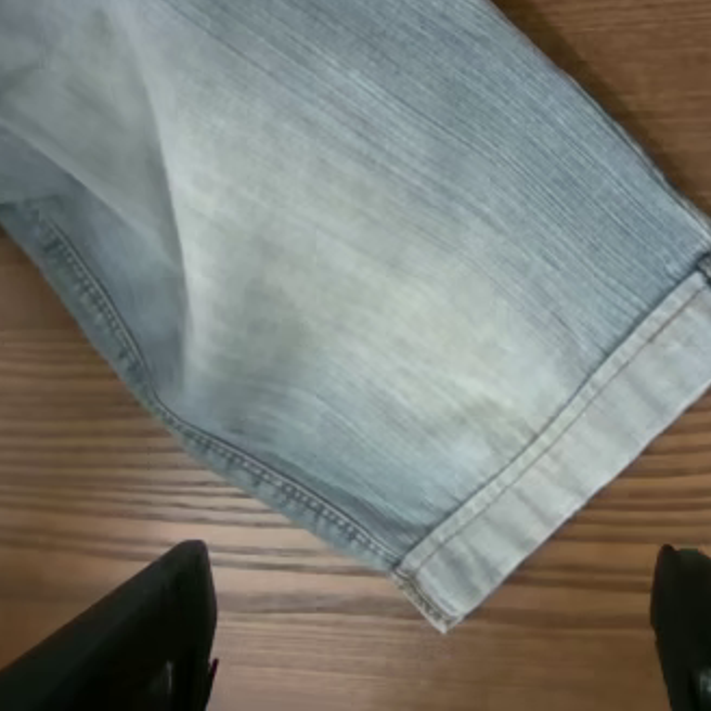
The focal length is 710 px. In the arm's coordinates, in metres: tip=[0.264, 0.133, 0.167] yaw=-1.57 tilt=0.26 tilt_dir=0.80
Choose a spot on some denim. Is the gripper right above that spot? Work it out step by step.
Denim: pixel (391, 276)
Spot straight below the gripper: (538, 301)
Gap right in the image ~ -0.054 m
Gap up in the image ~ 0.007 m
Image right, in the arm's axes = (cos(yaw), sin(yaw)) = (cos(-1.57), sin(-1.57)) = (0.001, -1.000)
Image up, in the arm's axes = (-sin(yaw), cos(yaw)) = (1.000, 0.001)
Move = gap right * image right + gap up * image up = -0.054 * (0.001, -1.000) + 0.007 * (1.000, 0.001) = (0.007, 0.054) m
New position = tip + move = (0.264, 0.133) + (0.007, 0.054) = (0.271, 0.187) m
Distance to move = sqrt(0.007**2 + 0.054**2) = 0.054 m
Lined up (within 0.02 m)? 0.054 >= 0.02, so no
